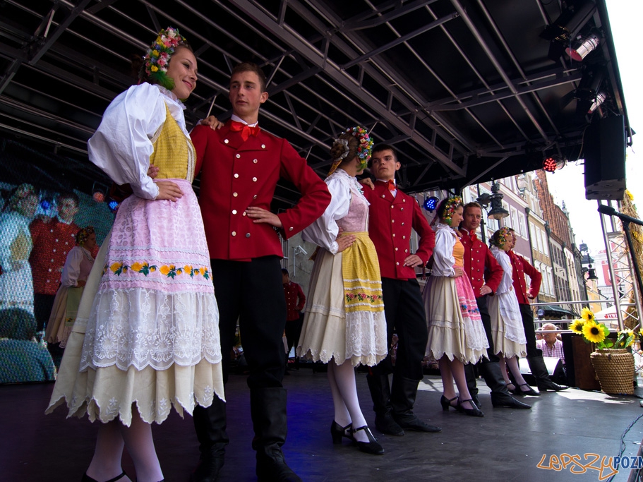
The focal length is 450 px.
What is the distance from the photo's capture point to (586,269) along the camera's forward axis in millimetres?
25900

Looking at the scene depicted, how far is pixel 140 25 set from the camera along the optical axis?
501 centimetres

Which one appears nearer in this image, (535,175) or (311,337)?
(311,337)

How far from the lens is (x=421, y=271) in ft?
39.3

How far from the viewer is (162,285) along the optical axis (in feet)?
5.21

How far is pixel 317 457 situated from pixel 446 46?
17.3ft

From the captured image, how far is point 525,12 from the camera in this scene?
5.24m

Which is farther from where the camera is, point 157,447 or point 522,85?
point 522,85

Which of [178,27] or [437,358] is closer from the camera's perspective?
[437,358]

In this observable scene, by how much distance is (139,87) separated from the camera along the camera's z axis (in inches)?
69.8

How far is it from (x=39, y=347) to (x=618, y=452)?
712 centimetres

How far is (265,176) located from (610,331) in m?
6.13

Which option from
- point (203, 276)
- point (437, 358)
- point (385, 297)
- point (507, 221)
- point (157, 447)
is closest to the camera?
point (203, 276)

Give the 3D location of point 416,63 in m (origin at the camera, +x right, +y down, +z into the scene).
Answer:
(1.30, -2.43, 6.18)

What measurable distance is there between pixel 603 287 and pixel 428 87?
65716 mm

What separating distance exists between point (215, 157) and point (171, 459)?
1.51m

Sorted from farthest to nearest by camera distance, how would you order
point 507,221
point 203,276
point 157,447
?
point 507,221 → point 157,447 → point 203,276

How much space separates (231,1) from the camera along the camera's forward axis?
4.40m

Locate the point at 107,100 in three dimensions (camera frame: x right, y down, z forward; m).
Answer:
(-3.06, -2.01, 6.43)

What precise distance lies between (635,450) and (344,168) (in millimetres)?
2434

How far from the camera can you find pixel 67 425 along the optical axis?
311 centimetres

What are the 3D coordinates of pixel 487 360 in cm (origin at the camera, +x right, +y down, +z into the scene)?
(164, 118, 449)

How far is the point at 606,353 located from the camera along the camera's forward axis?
19.3 feet
